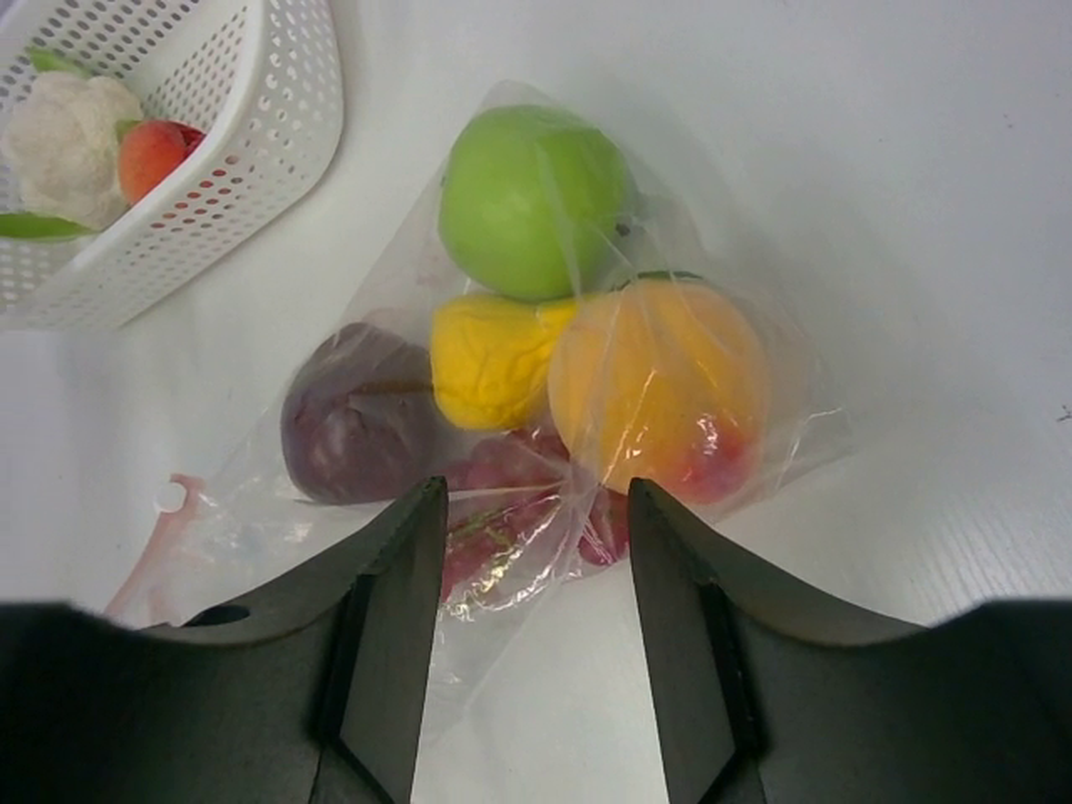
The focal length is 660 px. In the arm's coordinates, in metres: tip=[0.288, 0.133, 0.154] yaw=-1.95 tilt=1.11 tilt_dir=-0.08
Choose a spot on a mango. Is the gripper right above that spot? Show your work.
Mango: pixel (493, 342)
Spot straight below the gripper: (716, 501)
Error right in the picture ≈ -0.071 m
Error up in the picture ≈ 0.064 m
Picture right, in the arm's axes = (cos(yaw), sin(yaw)) = (cos(-1.95), sin(-1.95)) = (-0.370, -0.929)
Picture up, in the arm's axes = (-sin(yaw), cos(yaw)) = (0.929, -0.370)
Move = error right × picture right + error up × picture up = -0.071 × (-0.370, -0.929) + 0.064 × (0.929, -0.370) = (0.086, 0.042) m
Goal = tip + move = (0.288, 0.133) + (0.086, 0.042) = (0.374, 0.175) m
Distance to move = √(0.086² + 0.042²) = 0.096 m
Lined up (within 0.02 m)? 0.096 ≥ 0.02, so no
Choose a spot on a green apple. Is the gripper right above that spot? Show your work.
Green apple: pixel (533, 183)
Spot straight below the gripper: (716, 501)
Error right in the picture ≈ -0.040 m
Error up in the picture ≈ 0.116 m
Picture right, in the arm's axes = (cos(yaw), sin(yaw)) = (cos(-1.95), sin(-1.95)) = (-0.370, -0.929)
Picture up, in the arm's axes = (-sin(yaw), cos(yaw)) = (0.929, -0.370)
Move = error right × picture right + error up × picture up = -0.040 × (-0.370, -0.929) + 0.116 × (0.929, -0.370) = (0.123, -0.006) m
Goal = tip + move = (0.288, 0.133) + (0.123, -0.006) = (0.411, 0.127) m
Distance to move = √(0.123² + (-0.006)²) = 0.123 m
Lined up (within 0.02 m)? 0.123 ≥ 0.02, so no
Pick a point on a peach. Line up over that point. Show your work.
Peach: pixel (154, 146)
Spot straight below the gripper: (716, 501)
Error right in the picture ≈ -0.315 m
Error up in the picture ≈ 0.221 m
Picture right, in the arm's axes = (cos(yaw), sin(yaw)) = (cos(-1.95), sin(-1.95)) = (-0.370, -0.929)
Picture up, in the arm's axes = (-sin(yaw), cos(yaw)) = (0.929, -0.370)
Move = error right × picture right + error up × picture up = -0.315 × (-0.370, -0.929) + 0.221 × (0.929, -0.370) = (0.322, 0.211) m
Goal = tip + move = (0.288, 0.133) + (0.322, 0.211) = (0.610, 0.344) m
Distance to move = √(0.322² + 0.211²) = 0.385 m
Lined up already (within 0.02 m)? 0.385 ≥ 0.02, so no
